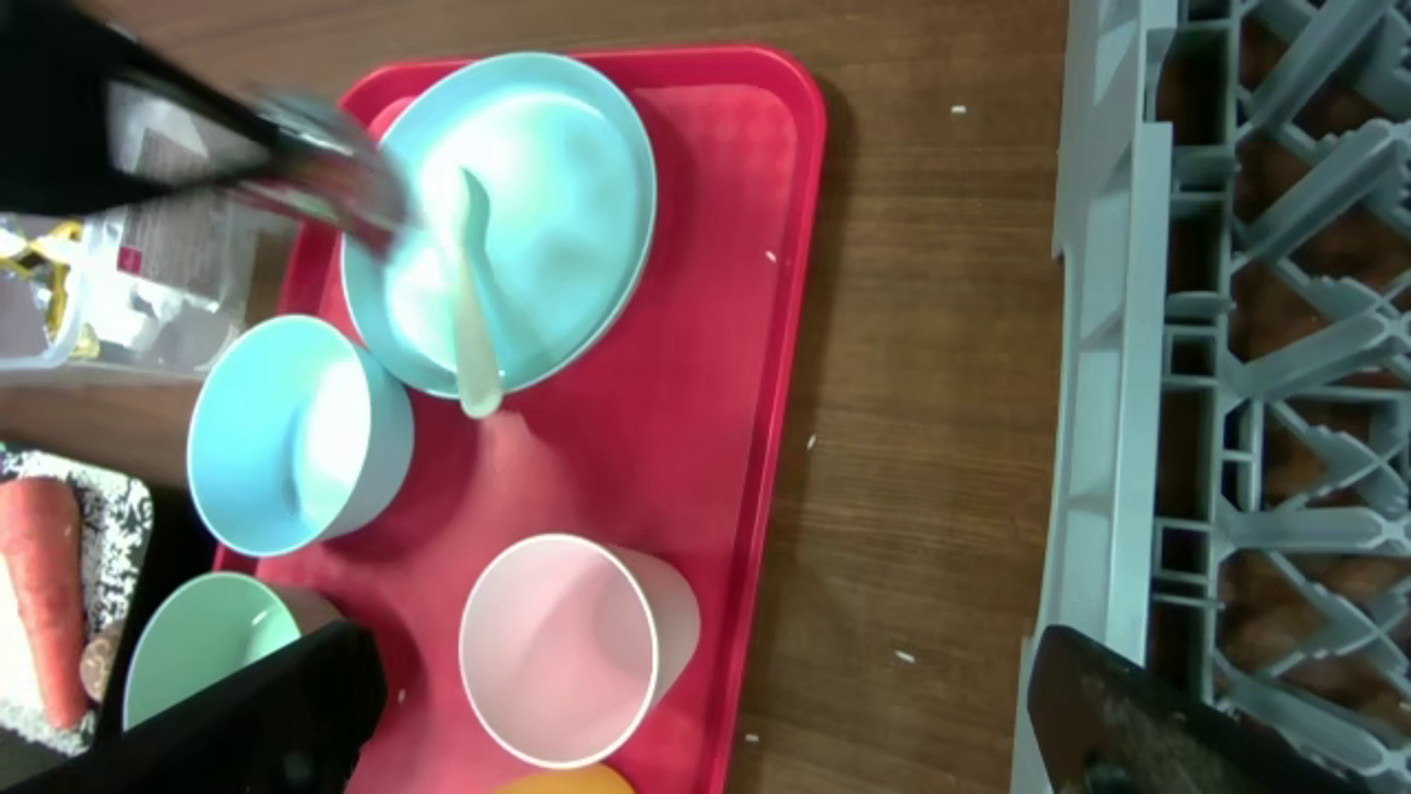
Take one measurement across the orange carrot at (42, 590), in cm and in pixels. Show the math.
Physical size ≈ 13.7 cm
Edge pixels: (38, 479), (47, 717)
Size in the image = √((47 − 38)² + (717 − 479)²) = 238 px
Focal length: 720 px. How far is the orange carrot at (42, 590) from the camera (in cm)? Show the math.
Depth = focal length × physical size / size in the image = 720 × 13.7 / 238 = 41.4 cm
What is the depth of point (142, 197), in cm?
24.0
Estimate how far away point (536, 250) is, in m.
0.371
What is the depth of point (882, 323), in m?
0.314
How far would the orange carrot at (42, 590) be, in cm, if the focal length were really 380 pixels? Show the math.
Depth = focal length × physical size / size in the image = 380 × 13.7 / 238 = 21.9 cm
